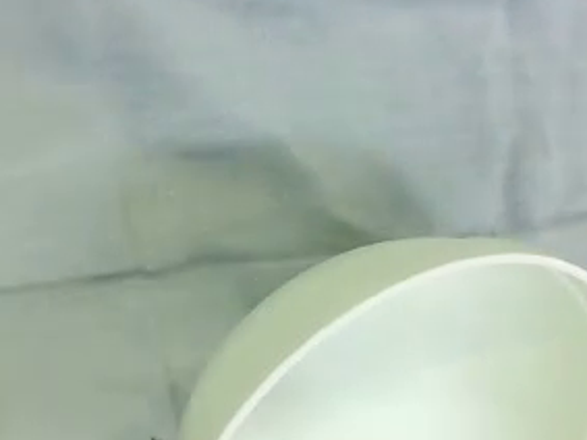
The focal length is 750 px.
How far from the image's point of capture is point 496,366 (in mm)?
172

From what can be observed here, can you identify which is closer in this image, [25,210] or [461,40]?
[25,210]

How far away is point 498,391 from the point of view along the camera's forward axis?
6.92 inches

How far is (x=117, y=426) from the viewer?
0.203 metres

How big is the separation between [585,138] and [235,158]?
4.60 inches

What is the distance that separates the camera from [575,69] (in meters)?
0.219

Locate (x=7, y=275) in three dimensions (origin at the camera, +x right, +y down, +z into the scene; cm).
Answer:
(-7.2, 1.4, 18.1)

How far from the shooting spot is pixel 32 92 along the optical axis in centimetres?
16.7

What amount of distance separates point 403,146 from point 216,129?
2.13 inches

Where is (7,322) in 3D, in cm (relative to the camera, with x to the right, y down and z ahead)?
(-7.3, 2.7, 18.3)

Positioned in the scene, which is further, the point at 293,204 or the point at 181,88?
the point at 293,204

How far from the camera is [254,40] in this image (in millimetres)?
180

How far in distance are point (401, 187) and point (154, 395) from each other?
9.1 cm

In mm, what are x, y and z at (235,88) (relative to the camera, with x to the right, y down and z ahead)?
(-14, -33, 184)

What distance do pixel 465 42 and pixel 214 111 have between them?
0.072 m

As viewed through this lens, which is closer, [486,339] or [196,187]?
[486,339]

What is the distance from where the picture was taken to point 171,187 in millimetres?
190

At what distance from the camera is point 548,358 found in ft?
0.555

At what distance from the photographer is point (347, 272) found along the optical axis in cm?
14.2

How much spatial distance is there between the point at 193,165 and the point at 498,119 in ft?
0.299

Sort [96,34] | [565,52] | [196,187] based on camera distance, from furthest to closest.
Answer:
[565,52]
[196,187]
[96,34]

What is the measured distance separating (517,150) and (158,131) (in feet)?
0.358

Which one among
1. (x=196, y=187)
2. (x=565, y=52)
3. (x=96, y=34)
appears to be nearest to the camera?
(x=96, y=34)
